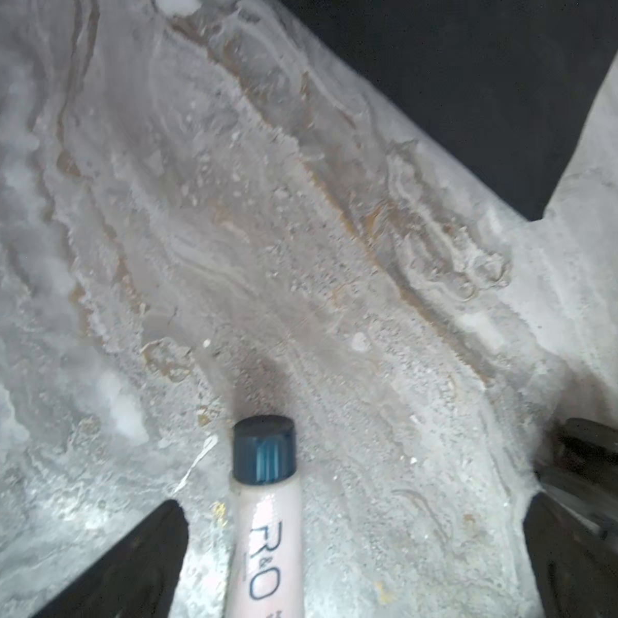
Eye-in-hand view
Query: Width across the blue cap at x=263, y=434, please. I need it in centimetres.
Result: roughly 2.5 cm
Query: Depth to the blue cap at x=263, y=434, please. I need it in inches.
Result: 5.5 in from the camera.
